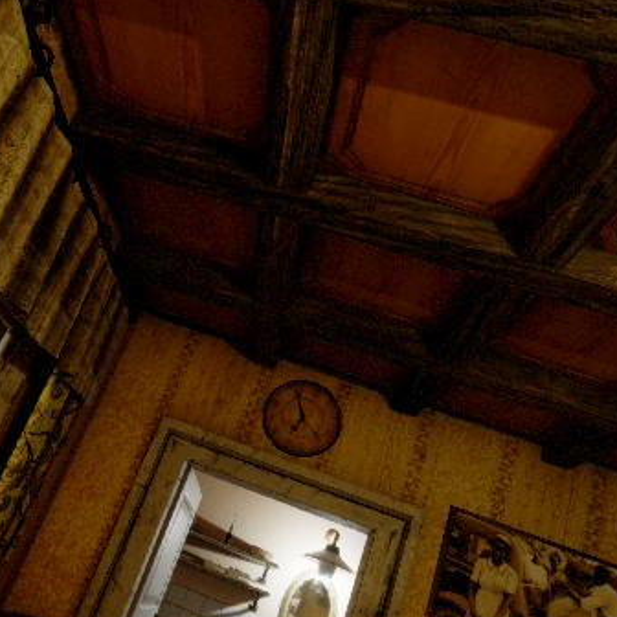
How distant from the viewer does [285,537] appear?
218 inches

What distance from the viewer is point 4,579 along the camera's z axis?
2619mm

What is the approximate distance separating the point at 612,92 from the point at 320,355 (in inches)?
81.0

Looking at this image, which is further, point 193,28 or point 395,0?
point 193,28

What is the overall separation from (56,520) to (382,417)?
1.92m

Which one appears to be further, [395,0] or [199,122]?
[199,122]

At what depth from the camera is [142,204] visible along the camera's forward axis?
2.61m

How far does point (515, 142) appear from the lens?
1.82 metres

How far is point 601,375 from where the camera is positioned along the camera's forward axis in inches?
107

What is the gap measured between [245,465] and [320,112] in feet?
6.74

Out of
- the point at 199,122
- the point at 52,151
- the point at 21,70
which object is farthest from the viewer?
the point at 199,122

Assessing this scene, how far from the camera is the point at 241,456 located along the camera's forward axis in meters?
3.19

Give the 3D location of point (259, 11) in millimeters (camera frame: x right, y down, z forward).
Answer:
(-146, -782, 1669)

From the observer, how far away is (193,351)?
348 cm

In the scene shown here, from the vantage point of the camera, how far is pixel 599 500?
3372 mm

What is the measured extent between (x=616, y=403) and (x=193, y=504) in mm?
2578

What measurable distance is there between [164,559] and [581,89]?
10.1 feet

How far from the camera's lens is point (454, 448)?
11.2 feet

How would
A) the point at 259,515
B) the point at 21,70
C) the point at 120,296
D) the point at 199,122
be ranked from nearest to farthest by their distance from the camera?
the point at 21,70
the point at 199,122
the point at 120,296
the point at 259,515

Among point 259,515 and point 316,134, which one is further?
point 259,515

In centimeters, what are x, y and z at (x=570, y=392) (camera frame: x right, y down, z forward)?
(113, 39, 280)

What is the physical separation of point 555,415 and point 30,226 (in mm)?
2423

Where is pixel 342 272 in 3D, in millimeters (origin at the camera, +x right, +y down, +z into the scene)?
(127, -140, 2619)
